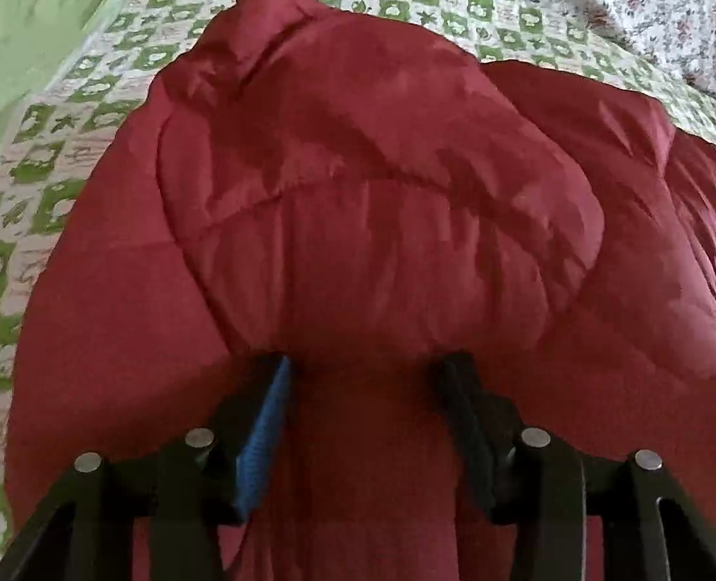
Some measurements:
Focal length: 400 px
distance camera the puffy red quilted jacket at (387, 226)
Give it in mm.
120 mm.
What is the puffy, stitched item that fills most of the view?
It appears to be a red padded garment, such as a quilted jacket.
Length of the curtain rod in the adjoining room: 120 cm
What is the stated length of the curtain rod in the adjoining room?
120 cm
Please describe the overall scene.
A puffy red padded item is spread over a green and white patterned cloth, with a floral fabric visible in the upper right corner. Two dark gripper fingers extend into the view from the bottom edge, and a plain light green area appears at the upper left.
